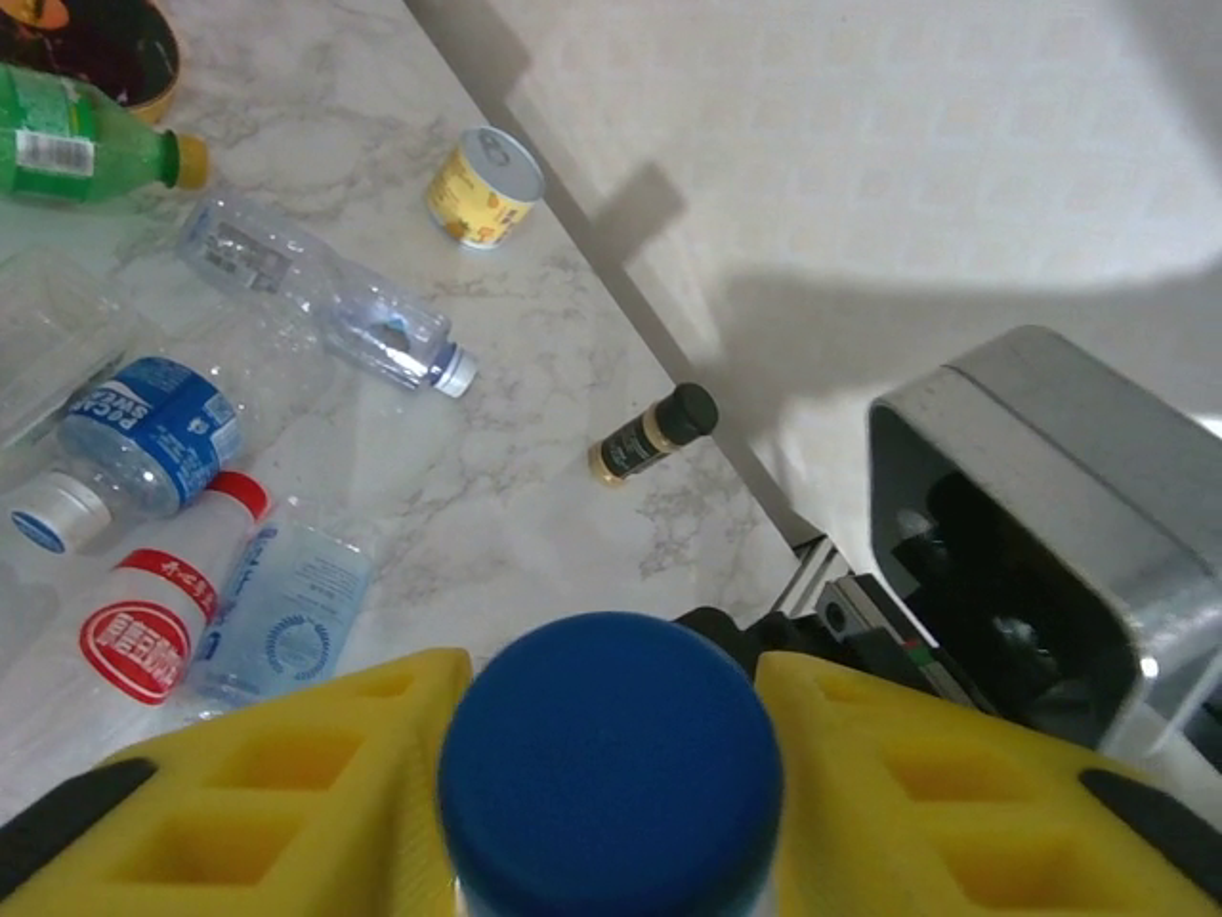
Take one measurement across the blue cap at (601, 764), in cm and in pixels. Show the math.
True span ~ 2.9 cm
Edge pixels: (440, 764), (779, 764)
Apparent span = 779 - 440 = 339 px
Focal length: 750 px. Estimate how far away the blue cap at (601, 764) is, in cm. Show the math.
Distance from the camera = focal length * true span / apparent span = 750 * 2.9 / 339 = 6.4 cm
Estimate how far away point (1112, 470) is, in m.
0.077
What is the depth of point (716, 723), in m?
0.064
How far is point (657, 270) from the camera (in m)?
0.733
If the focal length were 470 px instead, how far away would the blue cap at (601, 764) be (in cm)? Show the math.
Distance from the camera = focal length * true span / apparent span = 470 * 2.9 / 339 = 4.0 cm
